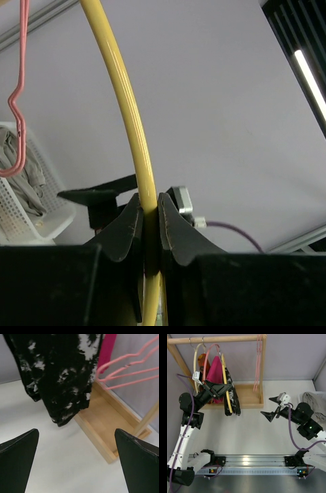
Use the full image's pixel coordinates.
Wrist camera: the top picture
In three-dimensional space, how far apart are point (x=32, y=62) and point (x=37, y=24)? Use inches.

approx. 4.6 in

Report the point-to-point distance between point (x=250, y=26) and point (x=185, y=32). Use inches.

approx. 7.7 in

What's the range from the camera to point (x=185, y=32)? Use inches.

approx. 32.2 in

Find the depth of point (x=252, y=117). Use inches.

approx. 33.4 in

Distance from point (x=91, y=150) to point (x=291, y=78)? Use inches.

approx. 26.4 in

